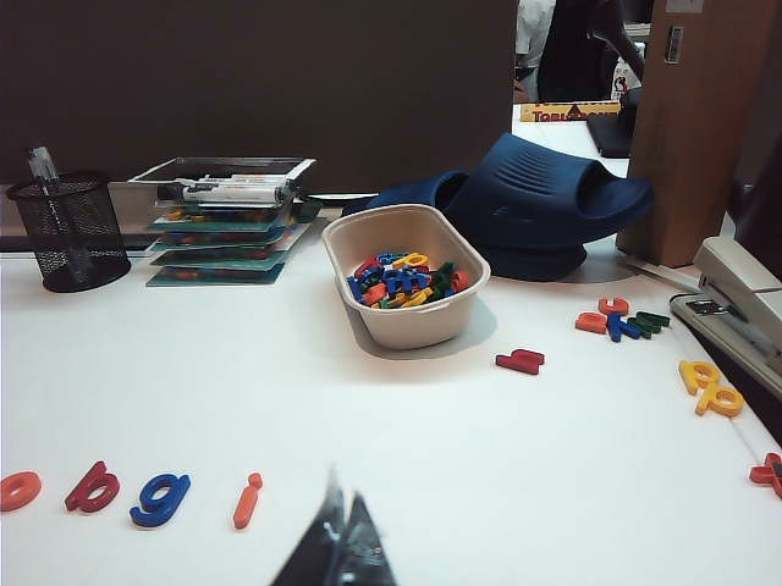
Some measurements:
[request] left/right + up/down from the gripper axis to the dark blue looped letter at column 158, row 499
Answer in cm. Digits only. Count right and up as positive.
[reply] (-12.4, -17.2)
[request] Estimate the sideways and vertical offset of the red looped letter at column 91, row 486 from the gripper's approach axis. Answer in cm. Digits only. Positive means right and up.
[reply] (-16.7, -17.7)
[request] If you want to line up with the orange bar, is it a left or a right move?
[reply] left
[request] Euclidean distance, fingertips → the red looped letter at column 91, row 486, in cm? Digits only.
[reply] 28.4
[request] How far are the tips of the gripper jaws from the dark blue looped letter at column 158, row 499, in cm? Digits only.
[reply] 25.1
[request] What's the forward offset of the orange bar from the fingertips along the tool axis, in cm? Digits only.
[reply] 13.2
